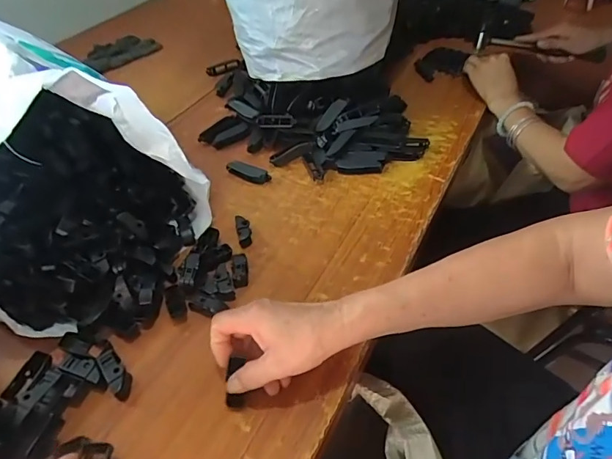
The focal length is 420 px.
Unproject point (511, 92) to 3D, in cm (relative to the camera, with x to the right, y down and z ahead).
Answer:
(34.9, -23.4, 70.1)

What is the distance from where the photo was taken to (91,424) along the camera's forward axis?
40.6cm

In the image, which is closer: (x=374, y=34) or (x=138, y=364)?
(x=138, y=364)

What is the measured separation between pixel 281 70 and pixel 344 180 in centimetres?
20.2

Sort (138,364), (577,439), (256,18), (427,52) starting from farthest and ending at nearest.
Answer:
(427,52), (256,18), (138,364), (577,439)

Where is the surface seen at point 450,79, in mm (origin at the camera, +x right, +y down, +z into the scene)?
(280, -290, 805)

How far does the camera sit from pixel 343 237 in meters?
0.548

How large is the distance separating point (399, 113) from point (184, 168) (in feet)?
1.207

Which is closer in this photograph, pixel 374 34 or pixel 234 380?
pixel 234 380

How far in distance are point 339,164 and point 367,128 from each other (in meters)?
0.080

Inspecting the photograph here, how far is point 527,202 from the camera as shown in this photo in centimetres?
81.4

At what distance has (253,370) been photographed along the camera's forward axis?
379 mm

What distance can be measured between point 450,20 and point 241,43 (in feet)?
1.919

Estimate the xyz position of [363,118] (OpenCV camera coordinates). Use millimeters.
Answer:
(91, -173, 654)

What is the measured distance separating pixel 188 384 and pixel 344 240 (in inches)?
9.70

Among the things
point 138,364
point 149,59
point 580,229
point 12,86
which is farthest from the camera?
point 149,59

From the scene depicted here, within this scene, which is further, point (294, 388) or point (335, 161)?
point (335, 161)

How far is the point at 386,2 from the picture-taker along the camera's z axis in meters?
0.652

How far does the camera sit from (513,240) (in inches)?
15.09

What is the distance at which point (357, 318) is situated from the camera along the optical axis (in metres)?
0.367

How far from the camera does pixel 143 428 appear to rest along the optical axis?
404 millimetres

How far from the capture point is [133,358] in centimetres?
46.2

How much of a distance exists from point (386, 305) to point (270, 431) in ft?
0.526
